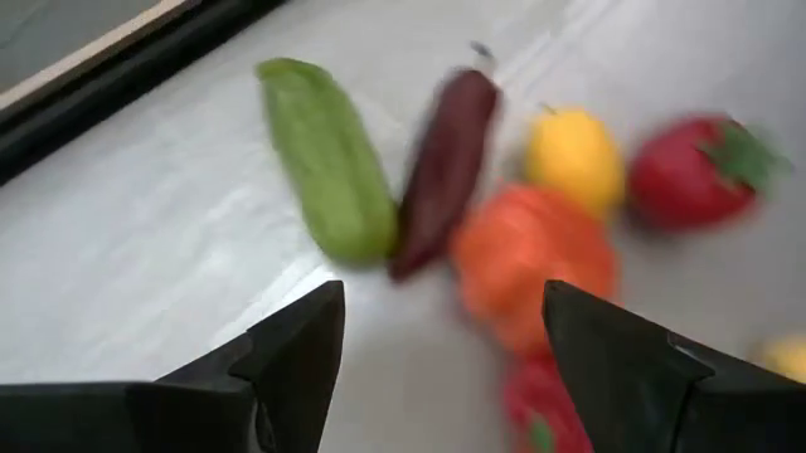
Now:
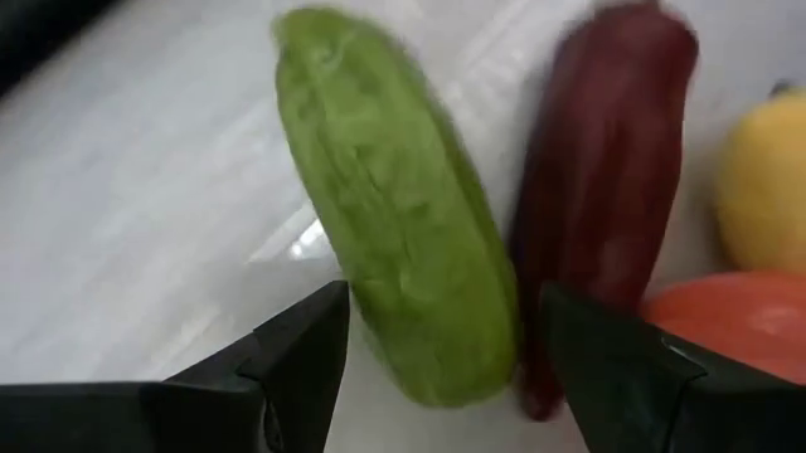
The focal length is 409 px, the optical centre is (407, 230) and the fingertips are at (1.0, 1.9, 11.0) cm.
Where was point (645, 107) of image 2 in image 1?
[476, 122]
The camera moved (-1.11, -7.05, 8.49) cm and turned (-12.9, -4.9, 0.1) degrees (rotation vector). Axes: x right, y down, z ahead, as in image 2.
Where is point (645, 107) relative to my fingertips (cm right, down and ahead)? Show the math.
In image 1: (476, 122)
Lens distortion: small
Without the rotation = (476, 122) rotated by (12.9, 4.9, -0.1) degrees = (521, 12)
Disparity in x = 521 − 645 = -124 px
Pixels from centre = 521 − 407 = 114 px
Depth = (focal length × move right − pixels from centre × move ahead) / disparity = (409 × (-1.11) − 114 × 8.49) / (-124) = (-453.99 − 967.86) / (-124) = -1421.85 / (-124) = 11.5 cm
Right of the camera = (x − centre x) × depth / focal length = (645 − 407) × 11.5 / 409 = 6.7 cm
Down from the camera = (y − centre y) × depth / focal length = (107 − 230) × 11.5 / 409 = -3.5 cm
From the fingertips = (right, down, depth) − fingertips = (6.7, -3.5, 11.5) − (1.0, 1.9, 11.0) = (5.7, -5.4, 0.5) cm
Would the fingertips close on that exact spot? no
